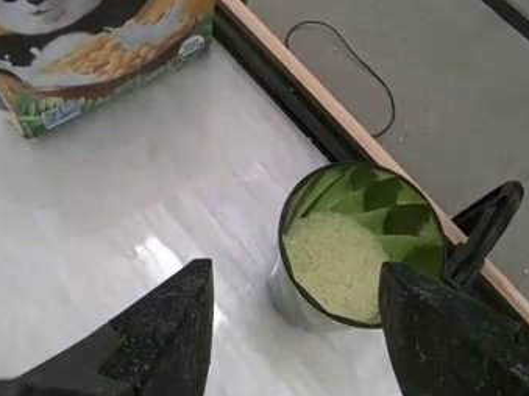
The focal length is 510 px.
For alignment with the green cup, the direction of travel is right.
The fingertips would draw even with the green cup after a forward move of 17.2 centimeters.
